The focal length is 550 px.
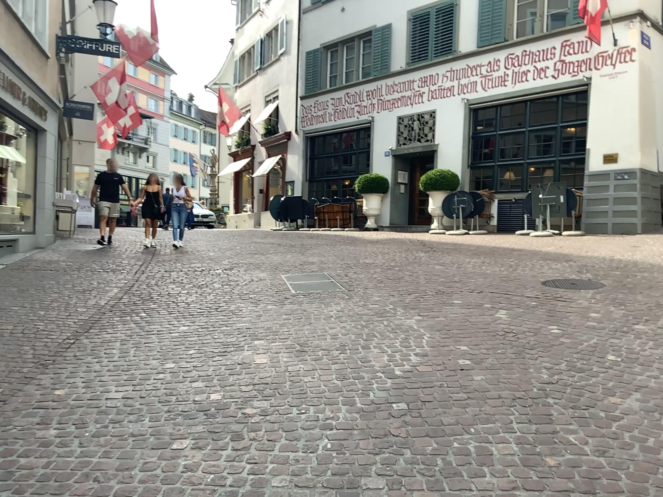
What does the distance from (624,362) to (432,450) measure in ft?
6.78

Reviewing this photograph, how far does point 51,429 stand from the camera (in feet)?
10.3

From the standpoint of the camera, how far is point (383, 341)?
15.4 feet

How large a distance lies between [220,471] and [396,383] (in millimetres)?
1478

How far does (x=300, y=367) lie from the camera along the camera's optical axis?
408 cm

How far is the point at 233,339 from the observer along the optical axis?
4.84 metres

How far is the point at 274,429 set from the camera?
3090mm

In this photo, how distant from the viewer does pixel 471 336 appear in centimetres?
479

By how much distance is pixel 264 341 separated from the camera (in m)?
4.75

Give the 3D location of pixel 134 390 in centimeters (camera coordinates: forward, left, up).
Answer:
(370, 128, -95)

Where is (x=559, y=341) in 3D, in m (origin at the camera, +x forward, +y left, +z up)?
(4.58, -1.94, -0.77)

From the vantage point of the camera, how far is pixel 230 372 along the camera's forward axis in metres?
4.00

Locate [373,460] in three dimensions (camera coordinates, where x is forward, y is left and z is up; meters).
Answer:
(2.74, -0.23, -1.05)

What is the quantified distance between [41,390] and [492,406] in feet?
9.66

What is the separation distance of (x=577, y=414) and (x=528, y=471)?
0.77 m

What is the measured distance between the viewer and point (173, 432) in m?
3.08

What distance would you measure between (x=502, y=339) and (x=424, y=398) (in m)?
1.52
